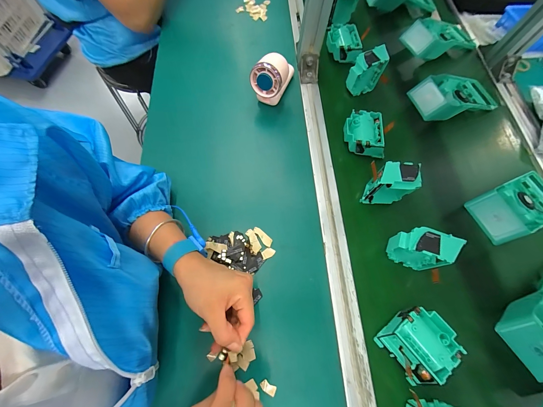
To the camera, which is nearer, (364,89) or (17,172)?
(17,172)

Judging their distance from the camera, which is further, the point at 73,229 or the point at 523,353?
the point at 523,353

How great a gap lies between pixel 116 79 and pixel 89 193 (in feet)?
2.492

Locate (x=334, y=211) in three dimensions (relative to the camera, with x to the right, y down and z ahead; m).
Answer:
(0.106, 0.014, 0.406)

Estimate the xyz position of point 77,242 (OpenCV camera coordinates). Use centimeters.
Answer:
(-15.6, 3.2, 19.7)

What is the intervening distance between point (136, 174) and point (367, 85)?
0.465m

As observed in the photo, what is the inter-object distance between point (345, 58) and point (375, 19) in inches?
9.06

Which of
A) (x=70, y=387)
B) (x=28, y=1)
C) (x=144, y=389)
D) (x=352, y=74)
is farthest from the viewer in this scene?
(x=28, y=1)

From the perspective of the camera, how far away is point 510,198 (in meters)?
0.417

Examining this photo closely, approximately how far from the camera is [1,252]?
13.9 cm

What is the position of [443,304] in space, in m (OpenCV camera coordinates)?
(0.261, 0.153, 0.370)

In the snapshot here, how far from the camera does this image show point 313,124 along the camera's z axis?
0.476 m

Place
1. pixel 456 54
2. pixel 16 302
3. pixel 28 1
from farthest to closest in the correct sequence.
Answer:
pixel 28 1
pixel 456 54
pixel 16 302

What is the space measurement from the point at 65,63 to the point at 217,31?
157.1 centimetres

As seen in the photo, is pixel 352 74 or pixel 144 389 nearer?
pixel 144 389

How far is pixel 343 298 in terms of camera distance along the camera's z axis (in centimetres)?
35.5

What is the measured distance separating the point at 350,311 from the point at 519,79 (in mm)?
664

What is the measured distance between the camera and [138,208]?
0.319 metres

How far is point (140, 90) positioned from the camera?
2.774 feet

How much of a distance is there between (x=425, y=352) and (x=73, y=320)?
373 mm

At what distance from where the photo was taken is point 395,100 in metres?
0.515

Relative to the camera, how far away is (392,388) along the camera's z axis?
12.85 inches

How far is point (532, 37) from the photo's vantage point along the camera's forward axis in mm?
498
